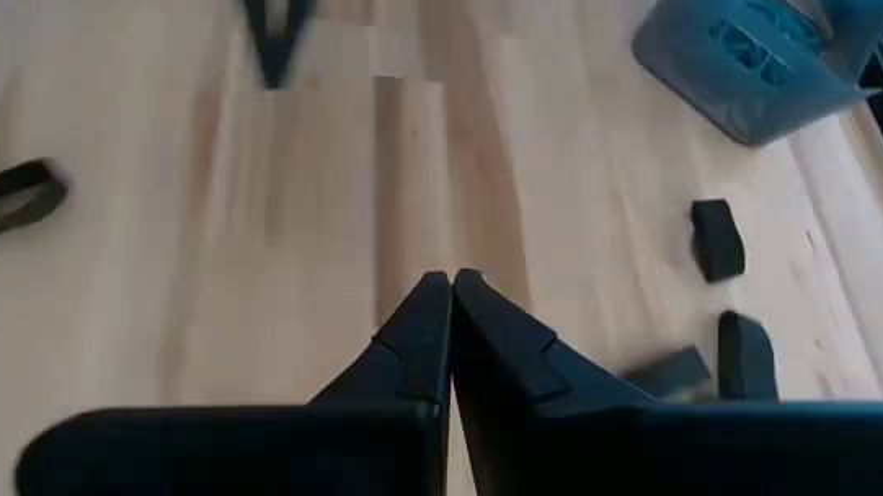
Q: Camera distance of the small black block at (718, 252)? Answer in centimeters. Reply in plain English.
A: The small black block at (718, 252) has a depth from the camera of 31.3 cm.
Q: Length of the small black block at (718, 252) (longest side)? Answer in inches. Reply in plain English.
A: A ruler laid along the small black block at (718, 252) would read about 1.8 in.
